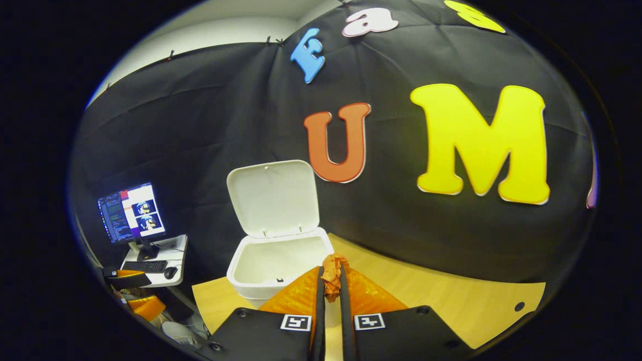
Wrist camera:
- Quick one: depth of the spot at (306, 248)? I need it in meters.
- about 0.435 m
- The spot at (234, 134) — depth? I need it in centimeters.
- about 87.9 cm
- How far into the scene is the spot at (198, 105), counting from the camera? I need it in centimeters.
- about 83.0 cm
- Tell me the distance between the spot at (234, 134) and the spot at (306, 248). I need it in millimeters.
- about 801 mm
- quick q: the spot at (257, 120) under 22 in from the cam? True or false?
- false
